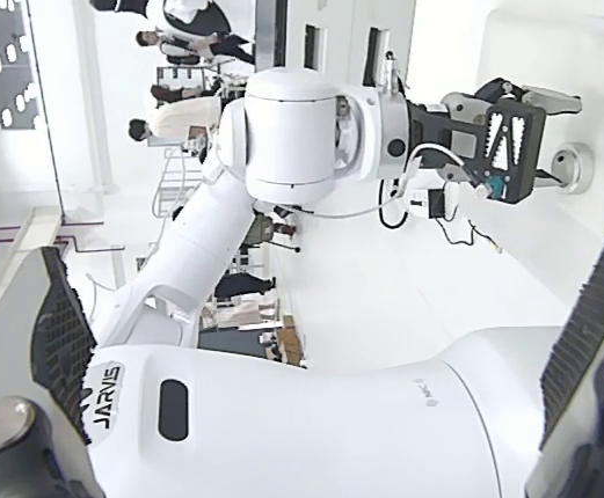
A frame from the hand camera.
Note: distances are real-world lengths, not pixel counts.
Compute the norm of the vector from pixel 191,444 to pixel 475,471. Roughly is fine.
approx 236 mm
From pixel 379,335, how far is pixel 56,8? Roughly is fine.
approx 4569 mm
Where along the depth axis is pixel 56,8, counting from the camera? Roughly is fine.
It's about 5419 mm away.
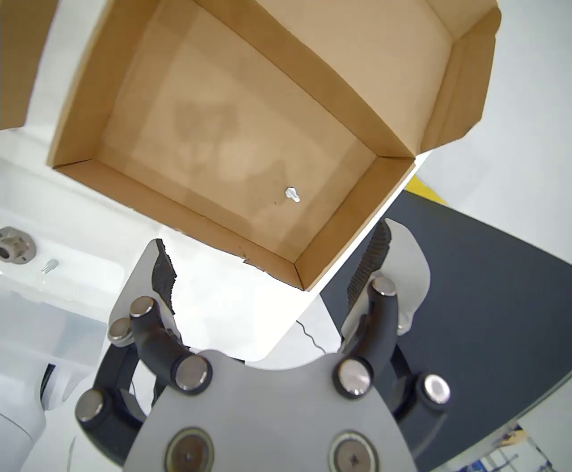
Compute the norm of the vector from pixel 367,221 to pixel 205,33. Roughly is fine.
approx 271 mm
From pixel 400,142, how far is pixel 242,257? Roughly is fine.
approx 224 mm
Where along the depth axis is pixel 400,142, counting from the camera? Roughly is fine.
It's about 226 mm away.
